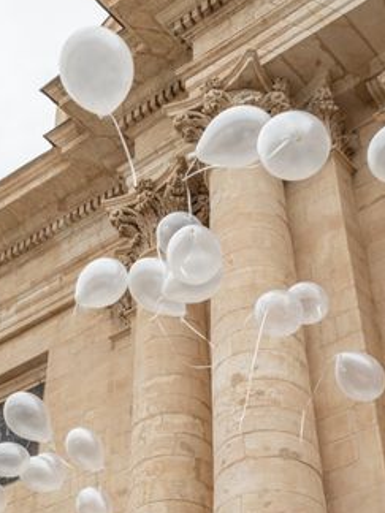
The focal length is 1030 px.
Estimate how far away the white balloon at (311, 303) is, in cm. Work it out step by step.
Opposite edges: (300, 281), (319, 323)
Actual size ≈ 35.3 cm
Apparent size = √((319 − 300)² + (323 − 281)²) = 46 px
Depth = focal length × actual size ÷ apparent size = 1030 × 35.3 ÷ 46 = 790.4 cm
